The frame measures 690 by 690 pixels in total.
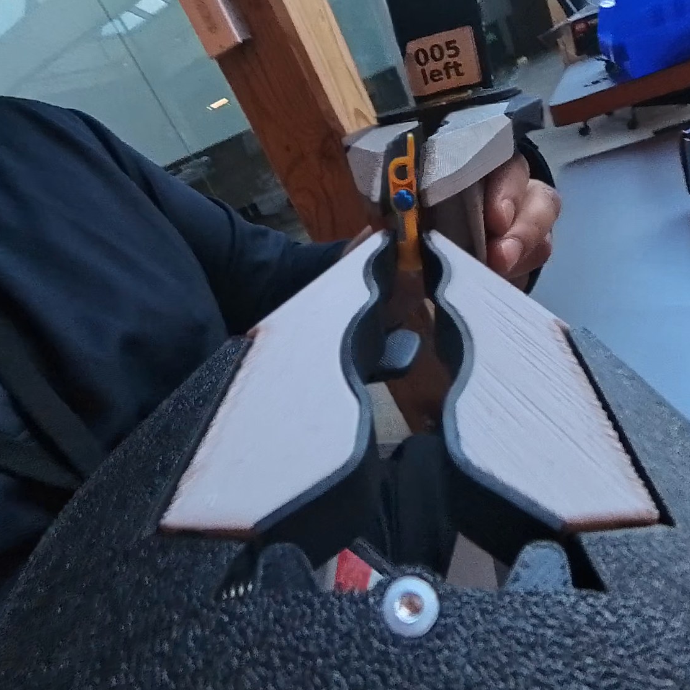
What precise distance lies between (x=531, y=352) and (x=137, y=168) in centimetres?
41.4

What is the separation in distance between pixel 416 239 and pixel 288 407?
0.070 meters

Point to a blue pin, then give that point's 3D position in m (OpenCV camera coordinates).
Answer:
(404, 200), at (0.017, -0.040, 0.131)

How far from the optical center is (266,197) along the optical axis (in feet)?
10.445

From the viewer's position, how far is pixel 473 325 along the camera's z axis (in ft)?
0.315

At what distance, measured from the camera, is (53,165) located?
13.88 inches

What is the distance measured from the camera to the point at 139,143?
2545 millimetres

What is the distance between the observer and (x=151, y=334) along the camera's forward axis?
33.6 cm

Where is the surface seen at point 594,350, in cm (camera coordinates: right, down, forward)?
(4.6, 0.1, 8.8)

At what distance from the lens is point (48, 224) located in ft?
1.064

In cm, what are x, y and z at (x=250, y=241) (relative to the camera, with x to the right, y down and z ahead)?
(-8.4, -10.0, 47.0)

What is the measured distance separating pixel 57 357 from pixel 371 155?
22.3 centimetres

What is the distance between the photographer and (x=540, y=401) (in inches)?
3.13

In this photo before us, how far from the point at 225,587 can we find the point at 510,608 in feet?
0.105

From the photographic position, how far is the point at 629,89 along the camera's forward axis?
57.4cm
